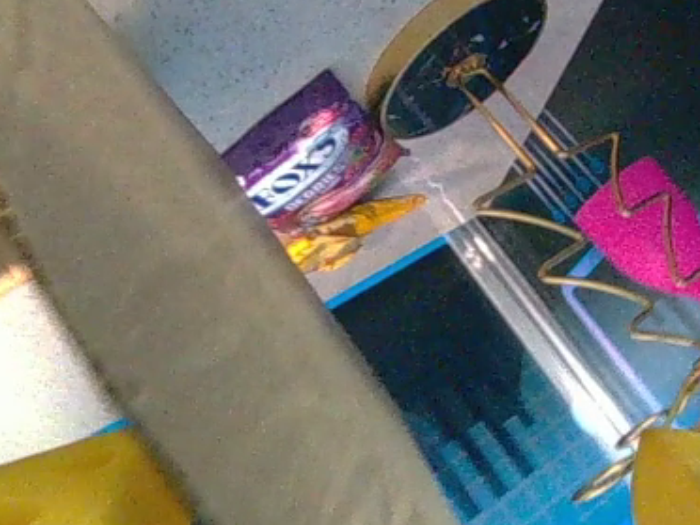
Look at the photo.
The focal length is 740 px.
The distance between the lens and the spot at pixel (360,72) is 0.497 meters.
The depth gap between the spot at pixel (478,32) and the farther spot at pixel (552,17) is 0.096 meters.
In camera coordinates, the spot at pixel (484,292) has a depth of 0.994 meters.
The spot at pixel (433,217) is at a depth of 0.866 meters.
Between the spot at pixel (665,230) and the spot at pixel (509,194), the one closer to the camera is the spot at pixel (665,230).
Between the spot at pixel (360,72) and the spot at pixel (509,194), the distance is 0.462 meters.
